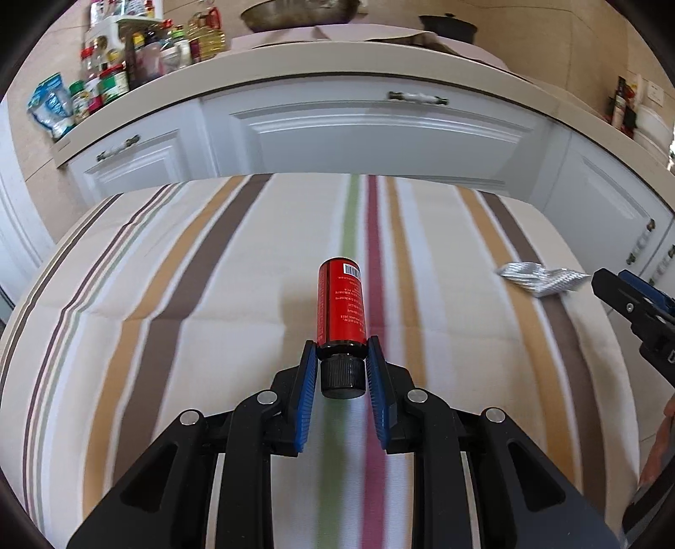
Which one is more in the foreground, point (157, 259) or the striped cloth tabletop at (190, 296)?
Of point (157, 259) and the striped cloth tabletop at (190, 296), nearest the camera position is the striped cloth tabletop at (190, 296).
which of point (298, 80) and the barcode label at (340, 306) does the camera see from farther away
As for point (298, 80) and the barcode label at (340, 306), the farther away is point (298, 80).
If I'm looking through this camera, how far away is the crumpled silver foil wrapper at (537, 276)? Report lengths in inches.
The distance from the camera to the crumpled silver foil wrapper at (537, 276) is 6.3 inches.
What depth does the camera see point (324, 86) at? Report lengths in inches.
From the lens, point (324, 86) is about 13.6 inches away.
